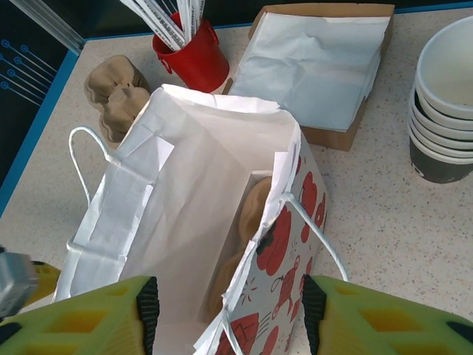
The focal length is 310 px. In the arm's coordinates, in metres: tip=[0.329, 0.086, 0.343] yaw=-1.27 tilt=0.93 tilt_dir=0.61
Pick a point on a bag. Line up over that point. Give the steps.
Bag: pixel (160, 219)
Spot straight below the gripper: (333, 303)
Offset right in the picture ≈ -0.133 m
Offset up in the picture ≈ 0.076 m
Picture right, in the arm's axes = (cos(yaw), sin(yaw)) = (cos(-1.27), sin(-1.27)) = (0.296, -0.955)
Picture up, in the arm's axes = (-sin(yaw), cos(yaw)) = (0.955, 0.296)
Move = offset right × picture right + offset up × picture up = -0.133 × (0.296, -0.955) + 0.076 × (0.955, 0.296) = (0.033, 0.150) m
Target = tip + move = (0.329, 0.086) + (0.033, 0.150) = (0.362, 0.236) m
Length of the move = √(0.033² + 0.150²) = 0.154 m
Lined up before the move (within 0.02 m)? 0.154 ≥ 0.02, so no
